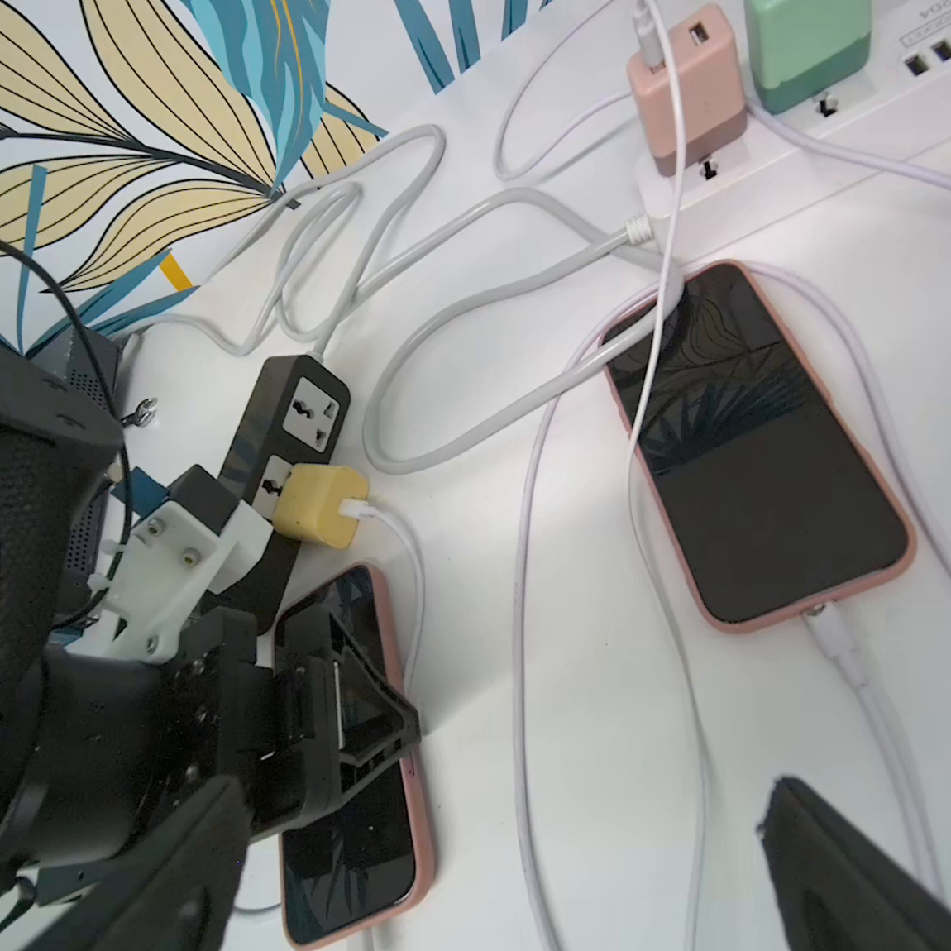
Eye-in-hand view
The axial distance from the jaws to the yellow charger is 0.21 meters.
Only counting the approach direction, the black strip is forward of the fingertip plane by 0.25 meters.
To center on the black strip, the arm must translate left.
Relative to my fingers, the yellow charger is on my left.
